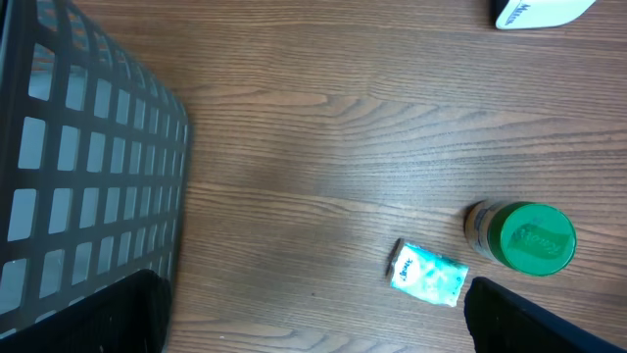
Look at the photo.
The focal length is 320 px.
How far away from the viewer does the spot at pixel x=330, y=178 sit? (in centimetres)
About 38.2 centimetres.

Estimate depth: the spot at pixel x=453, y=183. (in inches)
About 14.6 inches.

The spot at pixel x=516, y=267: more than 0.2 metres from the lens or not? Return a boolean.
True

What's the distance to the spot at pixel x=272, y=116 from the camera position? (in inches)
About 15.4 inches.

